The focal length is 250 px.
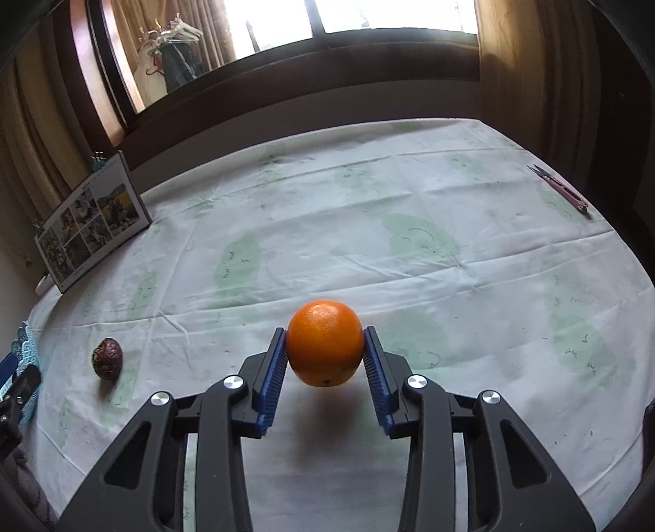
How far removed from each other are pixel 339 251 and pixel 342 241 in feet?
0.04

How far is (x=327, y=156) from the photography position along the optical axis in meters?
0.32

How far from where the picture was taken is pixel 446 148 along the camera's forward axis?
0.908 feet

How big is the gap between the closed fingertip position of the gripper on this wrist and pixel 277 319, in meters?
0.05

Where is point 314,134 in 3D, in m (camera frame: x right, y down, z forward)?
(-0.016, -0.212, 0.354)

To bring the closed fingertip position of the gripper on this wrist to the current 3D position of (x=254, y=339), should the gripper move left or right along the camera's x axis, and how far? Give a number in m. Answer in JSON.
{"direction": "left", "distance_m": 0.047}

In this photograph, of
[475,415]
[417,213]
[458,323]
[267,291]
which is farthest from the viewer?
[417,213]

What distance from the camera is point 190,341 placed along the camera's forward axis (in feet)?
0.54

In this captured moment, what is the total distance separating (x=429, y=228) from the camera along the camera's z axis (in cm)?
18.7

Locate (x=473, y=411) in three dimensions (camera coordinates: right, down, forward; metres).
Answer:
(0.050, 0.047, 0.063)

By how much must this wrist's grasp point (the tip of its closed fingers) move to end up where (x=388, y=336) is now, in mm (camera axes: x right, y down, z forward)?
(35, 1, 8)

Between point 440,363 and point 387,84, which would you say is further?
point 387,84

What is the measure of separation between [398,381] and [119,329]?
0.870 feet

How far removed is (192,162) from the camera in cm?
62.4

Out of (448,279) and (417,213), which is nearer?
(448,279)

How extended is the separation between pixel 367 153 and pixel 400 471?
33.0 centimetres

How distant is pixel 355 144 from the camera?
13.01 inches

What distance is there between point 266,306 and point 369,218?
0.369ft

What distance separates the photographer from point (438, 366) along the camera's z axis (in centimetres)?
11.7

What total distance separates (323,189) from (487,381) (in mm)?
230

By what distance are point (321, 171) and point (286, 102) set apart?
410mm

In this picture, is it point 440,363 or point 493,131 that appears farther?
point 493,131

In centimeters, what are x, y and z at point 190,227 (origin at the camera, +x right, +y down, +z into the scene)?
(-16.7, -5.4, 28.0)

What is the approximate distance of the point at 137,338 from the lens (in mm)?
178

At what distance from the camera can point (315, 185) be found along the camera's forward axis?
0.27 m

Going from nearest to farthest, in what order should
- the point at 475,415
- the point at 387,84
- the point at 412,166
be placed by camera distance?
the point at 475,415, the point at 412,166, the point at 387,84

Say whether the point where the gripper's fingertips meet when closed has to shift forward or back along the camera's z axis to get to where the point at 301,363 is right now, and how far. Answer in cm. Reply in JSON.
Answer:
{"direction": "back", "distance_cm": 2.6}
